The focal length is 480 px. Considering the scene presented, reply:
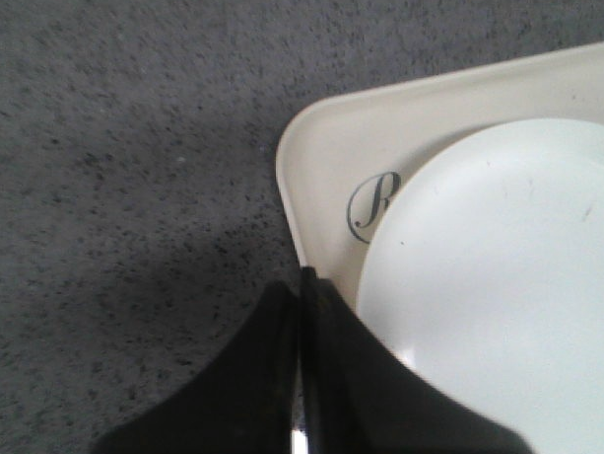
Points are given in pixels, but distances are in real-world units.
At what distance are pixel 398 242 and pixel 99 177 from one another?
0.135 m

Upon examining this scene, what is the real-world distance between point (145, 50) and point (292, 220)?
0.350 ft

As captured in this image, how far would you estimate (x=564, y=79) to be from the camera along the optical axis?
0.241 meters

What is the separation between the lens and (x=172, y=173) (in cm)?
21.6

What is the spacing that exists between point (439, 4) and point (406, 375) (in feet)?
0.729

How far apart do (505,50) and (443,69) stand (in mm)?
36

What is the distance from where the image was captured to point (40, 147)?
21.0 centimetres

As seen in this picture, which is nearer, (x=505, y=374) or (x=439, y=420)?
(x=439, y=420)

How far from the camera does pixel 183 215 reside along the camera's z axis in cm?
21.3

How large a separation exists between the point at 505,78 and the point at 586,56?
0.048 m

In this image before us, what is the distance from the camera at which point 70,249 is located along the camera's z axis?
0.673 feet

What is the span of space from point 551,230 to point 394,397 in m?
0.193

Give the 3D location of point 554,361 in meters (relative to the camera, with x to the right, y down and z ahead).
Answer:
(0.112, 0.060, 0.221)

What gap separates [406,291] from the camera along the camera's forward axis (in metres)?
0.216

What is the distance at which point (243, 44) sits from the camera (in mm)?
229

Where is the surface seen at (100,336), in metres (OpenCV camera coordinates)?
(-0.082, 0.044, 0.201)

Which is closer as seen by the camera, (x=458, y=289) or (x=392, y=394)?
(x=392, y=394)

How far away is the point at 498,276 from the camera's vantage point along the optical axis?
0.224 metres

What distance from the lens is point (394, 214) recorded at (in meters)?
0.213

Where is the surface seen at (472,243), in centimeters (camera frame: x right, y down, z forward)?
(7.8, 0.7, 22.4)
